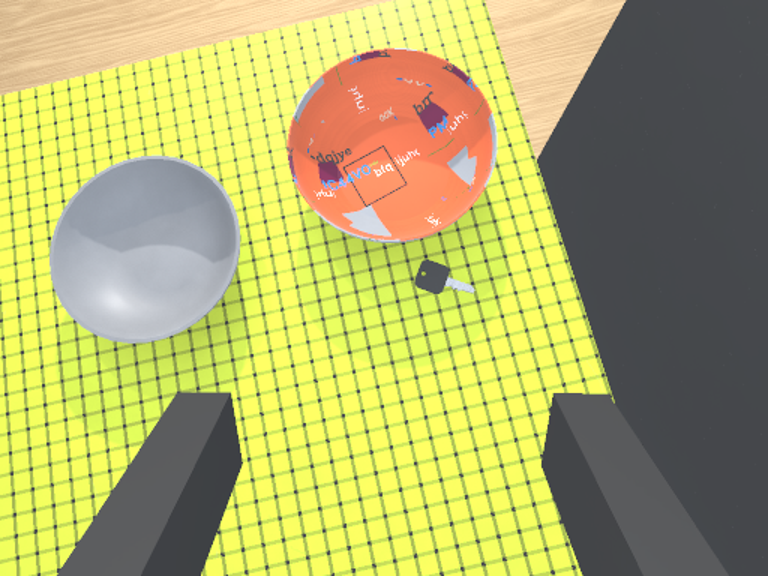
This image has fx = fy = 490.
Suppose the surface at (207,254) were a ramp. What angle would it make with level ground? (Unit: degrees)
5°.
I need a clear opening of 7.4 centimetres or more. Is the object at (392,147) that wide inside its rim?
Yep.
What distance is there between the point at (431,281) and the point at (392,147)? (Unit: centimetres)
12.3 centimetres.
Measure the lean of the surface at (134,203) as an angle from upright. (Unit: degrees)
51°.
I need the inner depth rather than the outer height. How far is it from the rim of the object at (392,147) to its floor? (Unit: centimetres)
4.6 centimetres.
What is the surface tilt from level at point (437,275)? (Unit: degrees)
0°.
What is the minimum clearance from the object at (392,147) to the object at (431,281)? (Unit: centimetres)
2.6 centimetres.
